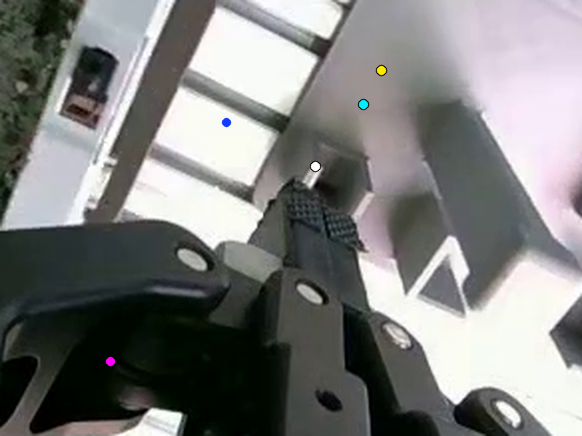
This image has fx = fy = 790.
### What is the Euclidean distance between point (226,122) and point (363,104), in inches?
2.5

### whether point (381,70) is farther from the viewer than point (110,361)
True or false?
True

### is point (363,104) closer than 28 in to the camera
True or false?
True

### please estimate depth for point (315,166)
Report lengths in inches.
13.4

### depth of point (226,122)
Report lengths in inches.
14.8

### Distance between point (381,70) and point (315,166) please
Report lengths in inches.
2.2

